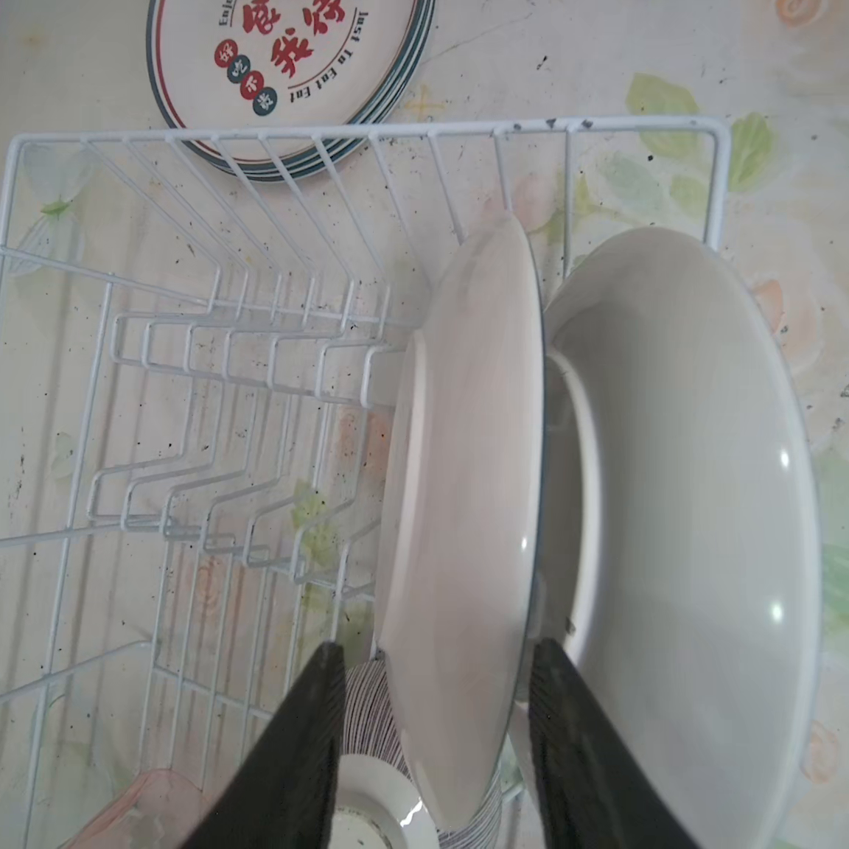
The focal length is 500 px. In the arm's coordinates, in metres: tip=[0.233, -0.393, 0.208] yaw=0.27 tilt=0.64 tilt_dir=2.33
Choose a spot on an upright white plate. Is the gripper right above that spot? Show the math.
Upright white plate: pixel (461, 463)
Where the gripper would land: (458, 644)
Offset right in the picture ≈ 0.000 m
Offset up in the picture ≈ 0.036 m
Picture right, in the arm's axes = (cos(yaw), sin(yaw)) = (cos(0.27), sin(0.27)) = (0.964, 0.267)
Picture up, in the arm's axes = (-sin(yaw), cos(yaw)) = (-0.267, 0.964)
Move = offset right × picture right + offset up × picture up = 0.000 × (0.964, 0.267) + 0.036 × (-0.267, 0.964) = (-0.010, 0.035) m
Target = tip + move = (0.233, -0.393) + (-0.010, 0.035) = (0.223, -0.358) m
Distance to move = √((-0.010)² + 0.035²) = 0.036 m
Lined up (within 0.02 m)? 0.036 ≥ 0.02, so no
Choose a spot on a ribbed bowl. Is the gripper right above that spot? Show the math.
Ribbed bowl: pixel (366, 731)
Where the gripper would land: (458, 644)
Offset right in the picture ≈ -0.080 m
Offset up in the picture ≈ -0.086 m
Picture right, in the arm's axes = (cos(yaw), sin(yaw)) = (cos(0.27), sin(0.27)) = (0.964, 0.267)
Picture up, in the arm's axes = (-sin(yaw), cos(yaw)) = (-0.267, 0.964)
Move = offset right × picture right + offset up × picture up = -0.080 × (0.964, 0.267) + (-0.086) × (-0.267, 0.964) = (-0.054, -0.104) m
Target = tip + move = (0.233, -0.393) + (-0.054, -0.104) = (0.179, -0.497) m
Distance to move = √((-0.054)² + (-0.104)²) = 0.117 m
Lined up (within 0.02 m)? 0.117 ≥ 0.02, so no
